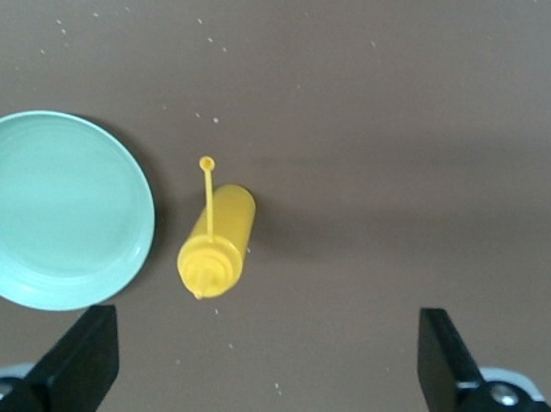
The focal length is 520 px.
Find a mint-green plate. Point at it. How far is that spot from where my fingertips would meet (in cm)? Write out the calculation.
Where the fingertips would meet: pixel (273, 319), depth ≈ 16.4 cm
Mint-green plate: pixel (51, 215), depth ≈ 50.8 cm
Ahead = object depth − fingertip depth = 50.8 − 16.4 = 34.4 cm
Right of the fingertips ≈ -24.3 cm
Down from the fingertips ≈ 2.3 cm
Total distance = √(ahead² + right² + down²) = √(34.4² + (-24.3)² + 2.3²) = 42.2 cm
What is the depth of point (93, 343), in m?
0.133
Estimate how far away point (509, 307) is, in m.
0.546
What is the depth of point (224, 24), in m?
0.487
